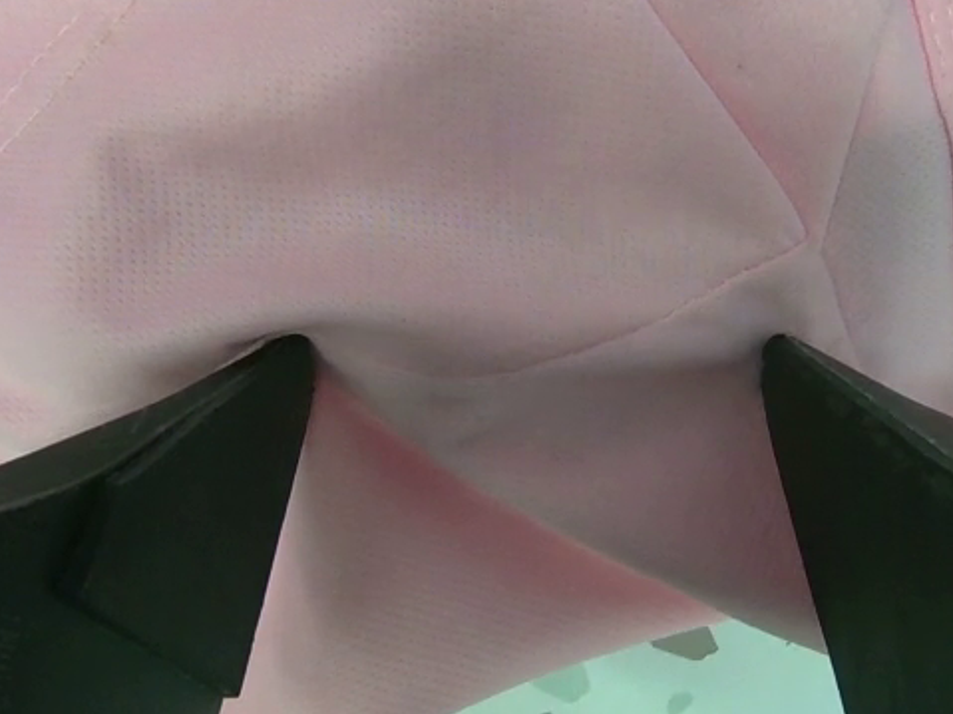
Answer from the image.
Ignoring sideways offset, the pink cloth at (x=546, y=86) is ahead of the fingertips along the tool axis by 0.020 meters.
